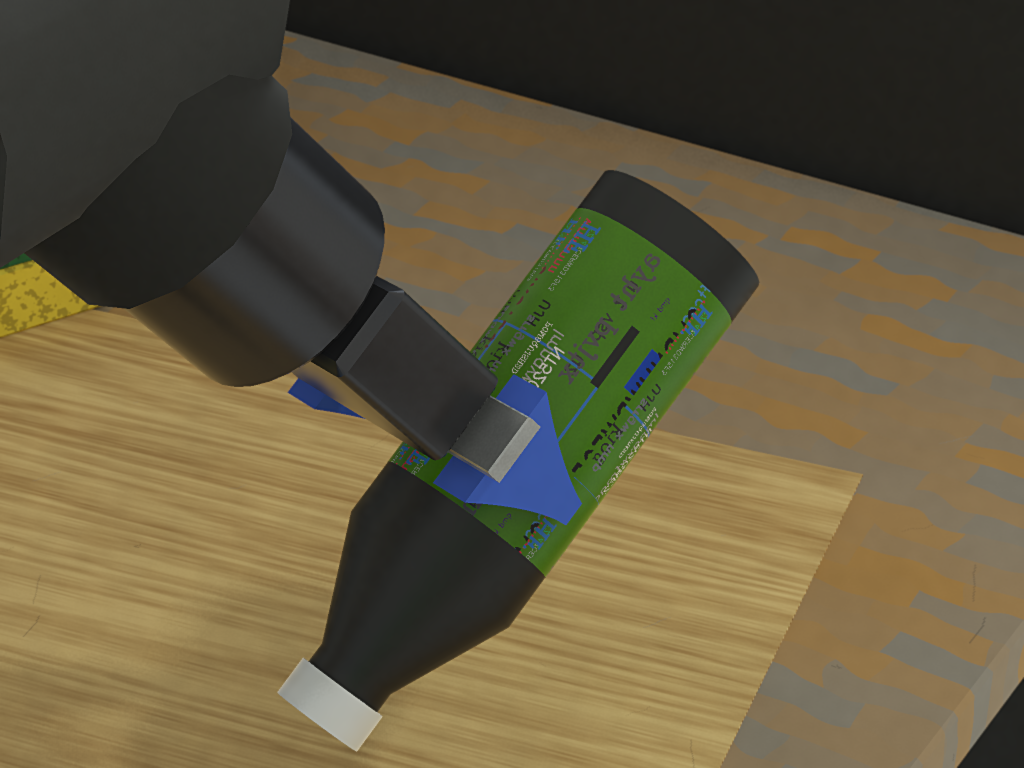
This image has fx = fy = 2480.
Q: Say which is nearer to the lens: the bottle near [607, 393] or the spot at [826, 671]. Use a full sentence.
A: Of the bottle near [607, 393] and the spot at [826, 671], the one in front from the camera's view is the bottle near [607, 393].
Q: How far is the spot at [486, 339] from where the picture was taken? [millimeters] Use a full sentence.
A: The picture puts the spot at [486, 339] at a depth of 753 millimetres.
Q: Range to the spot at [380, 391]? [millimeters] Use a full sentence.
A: The z-distance from the camera to the spot at [380, 391] is 672 millimetres.
